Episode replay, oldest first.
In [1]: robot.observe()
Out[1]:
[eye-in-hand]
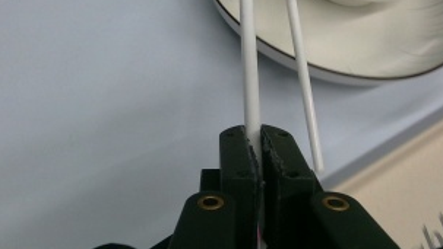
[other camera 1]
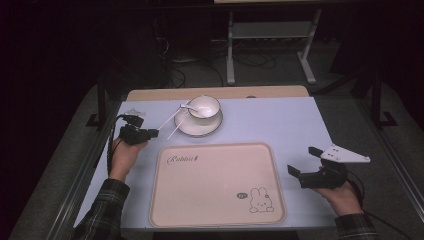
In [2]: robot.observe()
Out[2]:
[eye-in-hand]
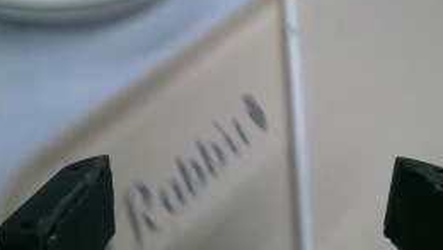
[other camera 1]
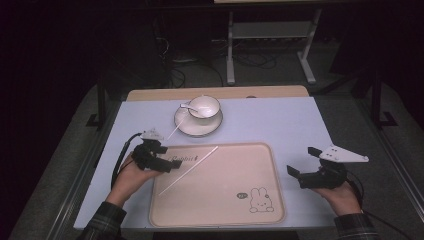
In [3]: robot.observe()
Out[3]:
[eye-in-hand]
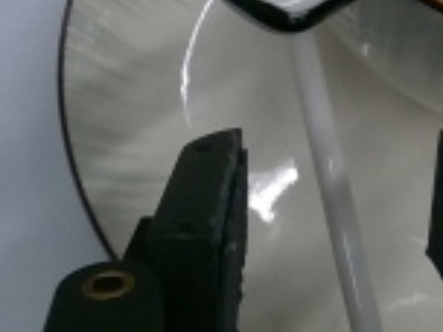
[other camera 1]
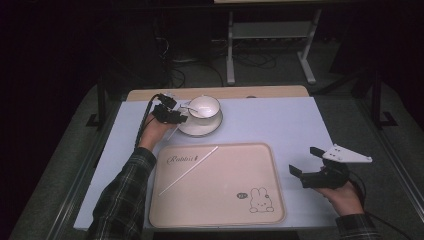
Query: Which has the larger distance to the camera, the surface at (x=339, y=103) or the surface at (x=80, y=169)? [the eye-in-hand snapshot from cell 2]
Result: the surface at (x=339, y=103)
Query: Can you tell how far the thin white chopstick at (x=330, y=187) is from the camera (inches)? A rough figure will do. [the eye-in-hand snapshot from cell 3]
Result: about 6 inches
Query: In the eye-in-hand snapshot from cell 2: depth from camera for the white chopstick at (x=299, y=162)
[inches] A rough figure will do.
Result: about 7 inches
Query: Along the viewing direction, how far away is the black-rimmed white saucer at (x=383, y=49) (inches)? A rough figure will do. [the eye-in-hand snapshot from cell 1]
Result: about 8 inches
